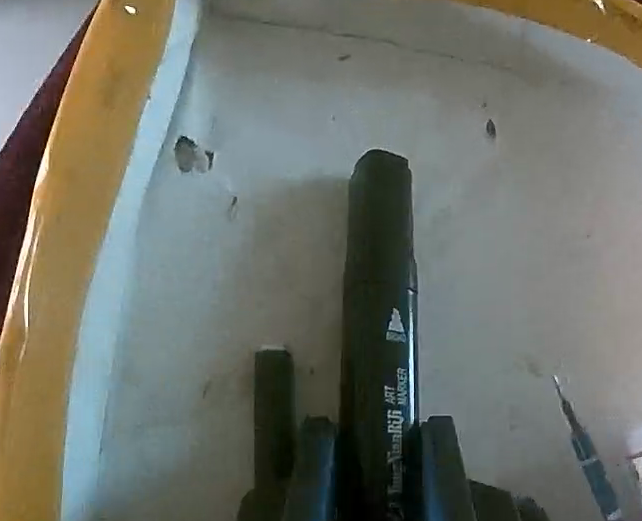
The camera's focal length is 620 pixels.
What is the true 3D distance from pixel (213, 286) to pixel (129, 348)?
2.3 cm or so.

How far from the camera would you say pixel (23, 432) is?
Roughly 8.3 cm.

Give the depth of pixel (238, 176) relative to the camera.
I'd say 14.3 cm.

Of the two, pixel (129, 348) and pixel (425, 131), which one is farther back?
Farther: pixel (425, 131)

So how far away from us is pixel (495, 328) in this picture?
Maybe 14.0 cm.

